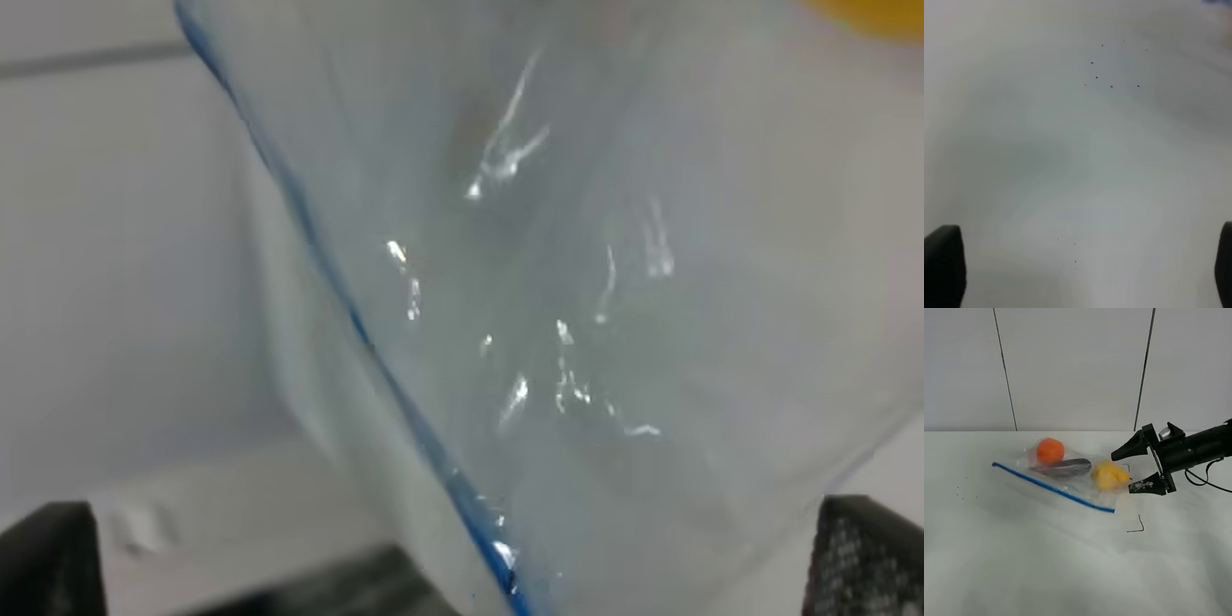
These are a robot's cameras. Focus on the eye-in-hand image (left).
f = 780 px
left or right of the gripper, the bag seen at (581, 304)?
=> The bag seen at (581, 304)? right.
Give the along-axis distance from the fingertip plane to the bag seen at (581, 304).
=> Close to 15.5 centimeters.
